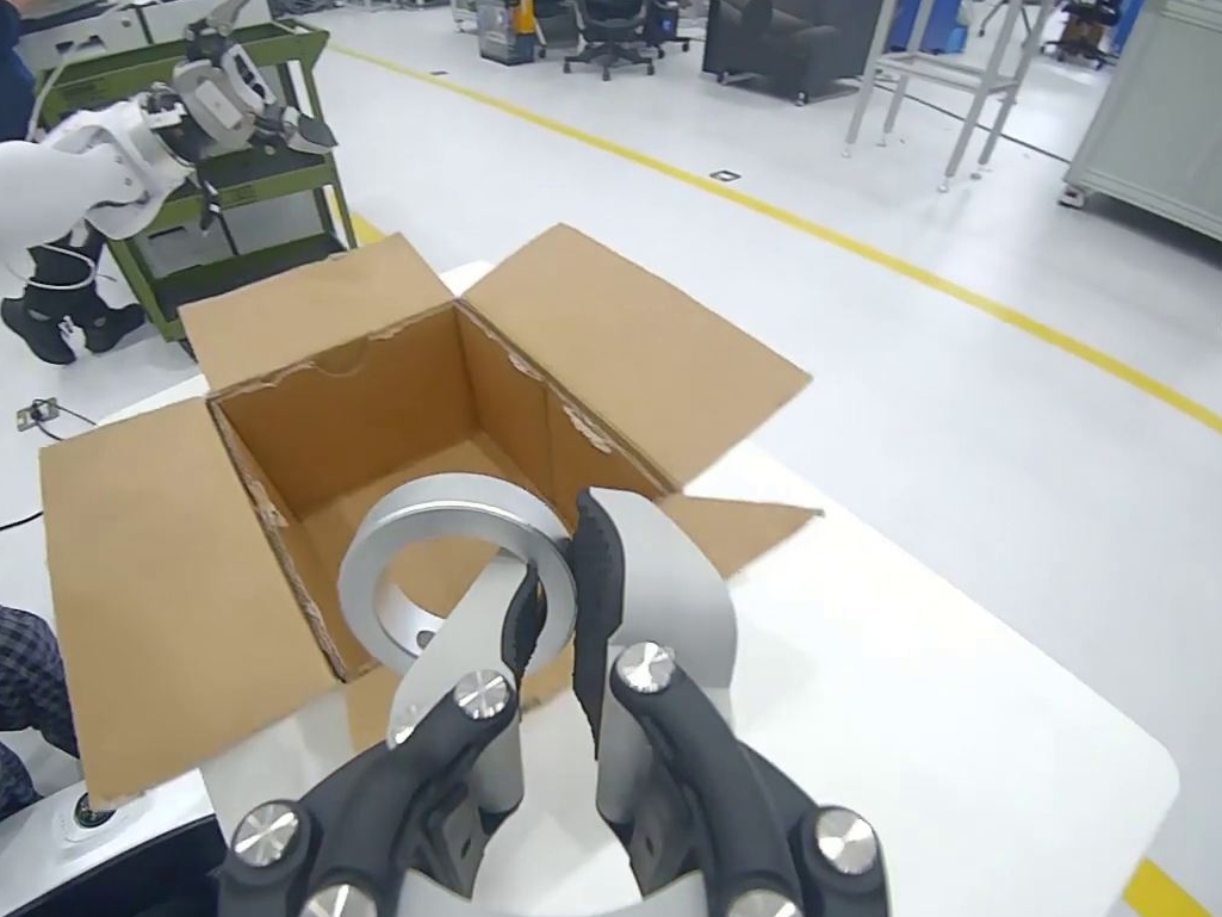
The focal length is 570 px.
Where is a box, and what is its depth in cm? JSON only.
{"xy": [199, 528], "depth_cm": 36.1}
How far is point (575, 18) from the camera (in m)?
3.765
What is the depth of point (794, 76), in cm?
326.0
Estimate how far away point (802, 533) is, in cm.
54.7
